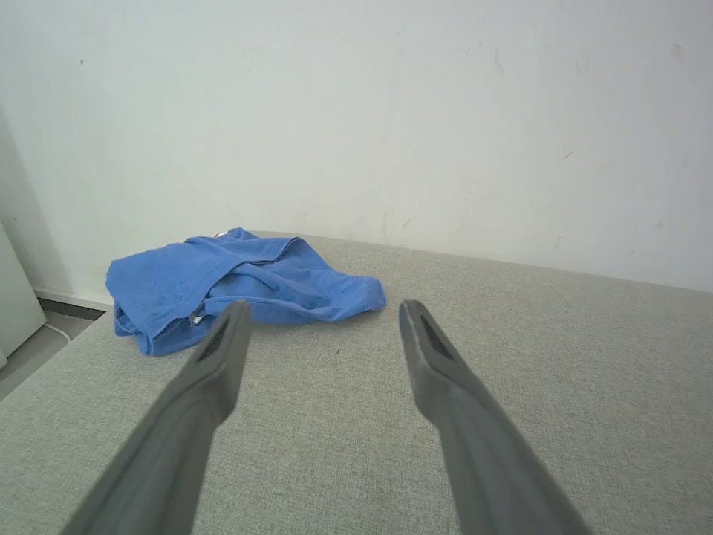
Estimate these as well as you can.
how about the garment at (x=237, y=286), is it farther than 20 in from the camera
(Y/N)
N

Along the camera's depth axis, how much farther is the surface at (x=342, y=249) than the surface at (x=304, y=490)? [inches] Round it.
11

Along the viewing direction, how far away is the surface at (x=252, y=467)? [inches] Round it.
9

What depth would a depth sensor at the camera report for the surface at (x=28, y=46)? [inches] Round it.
22

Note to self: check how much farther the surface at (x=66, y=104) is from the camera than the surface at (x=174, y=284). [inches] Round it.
12

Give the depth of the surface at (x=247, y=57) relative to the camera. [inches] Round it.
20

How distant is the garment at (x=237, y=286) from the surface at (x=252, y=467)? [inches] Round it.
6

